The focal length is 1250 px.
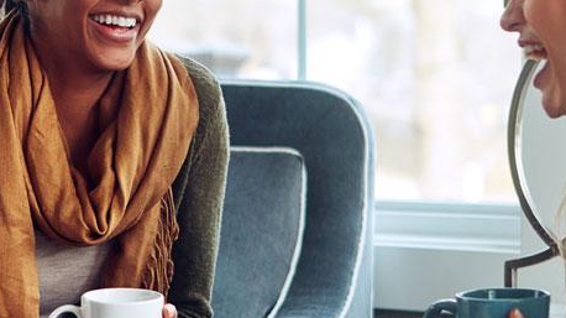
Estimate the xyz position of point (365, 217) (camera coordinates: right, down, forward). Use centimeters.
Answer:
(14, 10, 215)

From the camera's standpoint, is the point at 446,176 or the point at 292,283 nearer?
the point at 292,283

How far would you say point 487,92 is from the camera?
2.57 m

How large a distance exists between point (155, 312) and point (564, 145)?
42.8 inches

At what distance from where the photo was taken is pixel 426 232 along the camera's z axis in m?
2.55

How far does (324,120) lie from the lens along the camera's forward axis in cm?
218

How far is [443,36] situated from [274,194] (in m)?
0.63

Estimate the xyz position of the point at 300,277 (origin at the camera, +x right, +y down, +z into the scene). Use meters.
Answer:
(0.03, 0.20, 2.13)

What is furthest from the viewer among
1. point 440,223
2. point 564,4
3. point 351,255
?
point 440,223

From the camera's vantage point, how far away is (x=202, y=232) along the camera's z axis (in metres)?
1.80

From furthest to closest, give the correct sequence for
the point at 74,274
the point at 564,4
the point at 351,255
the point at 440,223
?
the point at 440,223, the point at 351,255, the point at 74,274, the point at 564,4

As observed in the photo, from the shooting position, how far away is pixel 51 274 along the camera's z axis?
1.75m

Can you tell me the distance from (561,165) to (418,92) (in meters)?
0.46

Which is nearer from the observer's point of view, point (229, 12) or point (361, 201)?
point (361, 201)

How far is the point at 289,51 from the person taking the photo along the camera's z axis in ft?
8.77

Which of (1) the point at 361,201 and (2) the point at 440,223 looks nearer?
(1) the point at 361,201

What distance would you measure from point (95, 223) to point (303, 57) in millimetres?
1058

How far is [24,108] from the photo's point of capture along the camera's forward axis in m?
1.70

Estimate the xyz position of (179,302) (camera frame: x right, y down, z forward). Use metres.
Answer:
(-0.15, 0.21, 1.80)

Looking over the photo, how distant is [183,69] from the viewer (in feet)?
6.07

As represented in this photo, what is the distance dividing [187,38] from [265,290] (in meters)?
0.82

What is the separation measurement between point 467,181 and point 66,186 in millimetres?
1152

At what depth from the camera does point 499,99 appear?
2.56 meters
